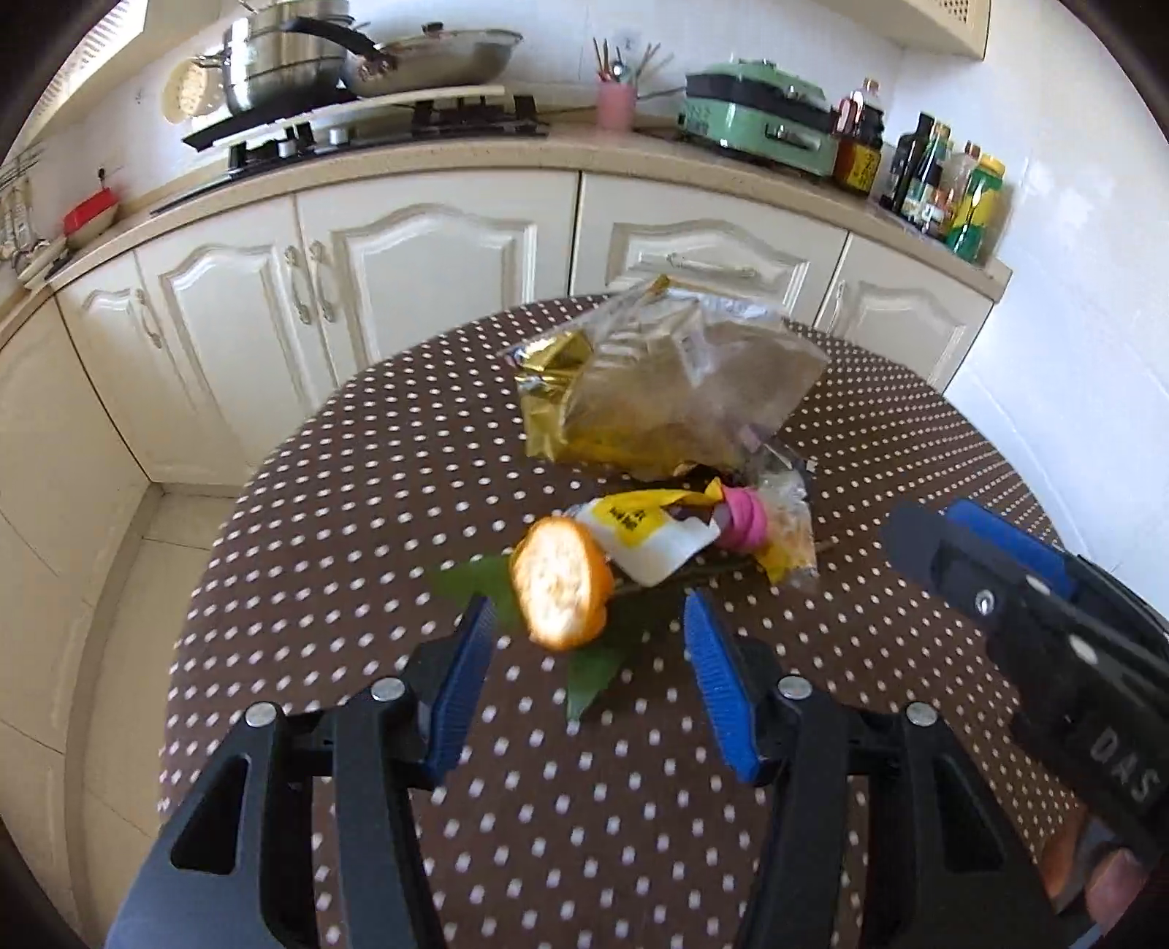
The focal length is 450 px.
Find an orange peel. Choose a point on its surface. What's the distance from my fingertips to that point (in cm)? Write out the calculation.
Where the fingertips would meet: at (587, 605), depth ≈ 13.1 cm
Orange peel: at (558, 593), depth ≈ 13.5 cm
Ahead = object depth - fingertip depth = 13.5 - 13.1 = 0.4 cm
Right of the fingertips ≈ -0.9 cm
Down from the fingertips ≈ -0.2 cm
Straight-line distance = √(ahead² + right² + down²) = √(0.4² + (-0.9)² + (-0.2)²) = 1.0 cm
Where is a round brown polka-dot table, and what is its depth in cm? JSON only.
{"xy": [351, 554], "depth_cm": 16.0}
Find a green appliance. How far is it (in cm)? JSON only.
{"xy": [760, 117], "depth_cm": 48.4}
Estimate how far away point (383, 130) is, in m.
0.54
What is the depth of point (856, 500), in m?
0.21
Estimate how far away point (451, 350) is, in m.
0.25
